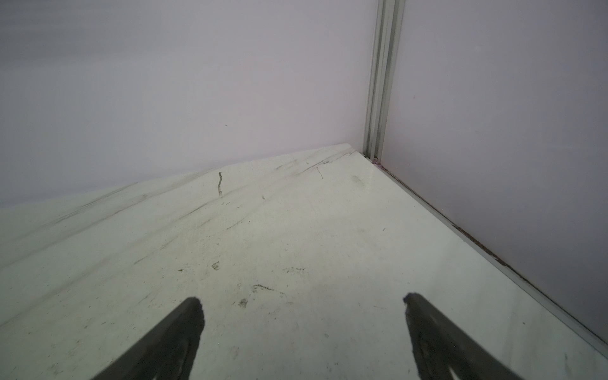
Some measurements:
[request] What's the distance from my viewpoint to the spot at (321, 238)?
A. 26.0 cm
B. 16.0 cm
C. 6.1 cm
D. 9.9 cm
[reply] A.
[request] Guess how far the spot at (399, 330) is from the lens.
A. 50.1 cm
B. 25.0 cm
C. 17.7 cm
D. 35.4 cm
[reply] C.
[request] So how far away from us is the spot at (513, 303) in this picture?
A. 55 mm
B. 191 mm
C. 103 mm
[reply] B.
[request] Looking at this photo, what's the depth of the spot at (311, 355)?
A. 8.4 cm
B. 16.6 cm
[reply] B.
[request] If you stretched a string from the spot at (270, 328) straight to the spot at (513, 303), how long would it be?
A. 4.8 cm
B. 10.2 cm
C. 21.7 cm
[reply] C.
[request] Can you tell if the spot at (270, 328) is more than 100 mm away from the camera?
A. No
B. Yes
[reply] B.
